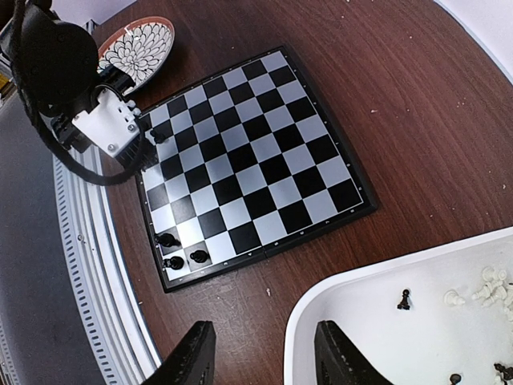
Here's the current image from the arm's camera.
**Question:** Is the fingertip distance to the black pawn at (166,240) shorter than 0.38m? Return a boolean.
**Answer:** True

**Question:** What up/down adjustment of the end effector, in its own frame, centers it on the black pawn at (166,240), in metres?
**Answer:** 0.102m down

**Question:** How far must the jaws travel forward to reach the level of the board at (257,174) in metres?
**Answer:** 0.248m

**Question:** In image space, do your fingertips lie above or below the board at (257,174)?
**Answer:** Below

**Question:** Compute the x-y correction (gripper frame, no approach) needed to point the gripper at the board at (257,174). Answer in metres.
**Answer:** 0.006m to the left / 0.028m down

